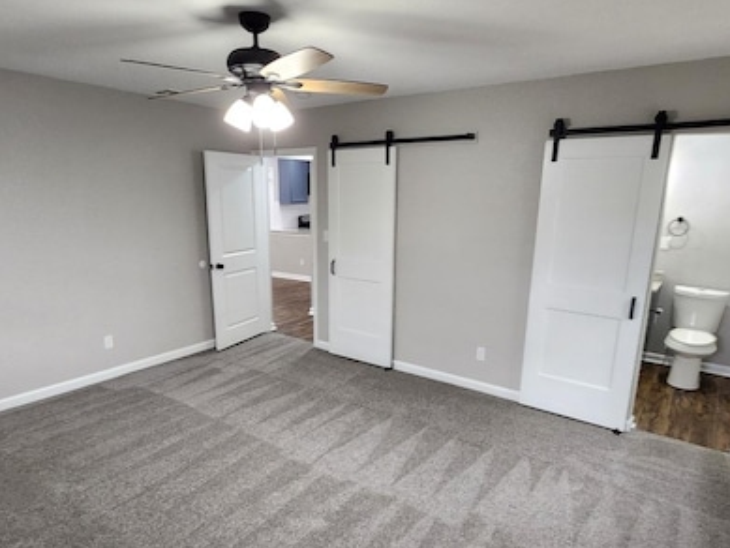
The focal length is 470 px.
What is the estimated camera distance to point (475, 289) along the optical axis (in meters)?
3.93

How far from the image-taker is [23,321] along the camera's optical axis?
11.7 ft

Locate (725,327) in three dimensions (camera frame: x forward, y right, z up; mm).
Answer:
(4376, 3332, -523)

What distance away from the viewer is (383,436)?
3170 mm

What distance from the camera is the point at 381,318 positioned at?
445 cm

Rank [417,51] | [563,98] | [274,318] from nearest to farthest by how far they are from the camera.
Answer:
[417,51], [563,98], [274,318]

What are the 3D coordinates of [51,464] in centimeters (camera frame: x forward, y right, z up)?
(275, -192, -118)

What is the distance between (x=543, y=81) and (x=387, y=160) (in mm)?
1331

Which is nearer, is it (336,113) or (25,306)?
(25,306)

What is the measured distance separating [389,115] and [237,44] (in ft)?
5.53

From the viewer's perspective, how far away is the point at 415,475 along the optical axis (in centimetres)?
271

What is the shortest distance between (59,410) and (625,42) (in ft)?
14.6

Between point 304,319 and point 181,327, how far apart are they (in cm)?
185

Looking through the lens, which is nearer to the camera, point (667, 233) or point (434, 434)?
point (434, 434)

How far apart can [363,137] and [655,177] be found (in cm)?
234

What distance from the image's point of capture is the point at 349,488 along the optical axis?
2.56m

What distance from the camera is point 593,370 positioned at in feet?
11.1

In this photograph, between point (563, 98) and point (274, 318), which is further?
point (274, 318)

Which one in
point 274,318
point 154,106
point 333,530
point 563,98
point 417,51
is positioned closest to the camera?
point 333,530

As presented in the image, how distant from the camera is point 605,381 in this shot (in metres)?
3.34

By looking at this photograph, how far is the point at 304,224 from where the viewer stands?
8.88m

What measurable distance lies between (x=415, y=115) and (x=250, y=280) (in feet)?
8.22

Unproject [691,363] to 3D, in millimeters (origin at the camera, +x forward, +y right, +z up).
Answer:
(4032, 2809, -791)
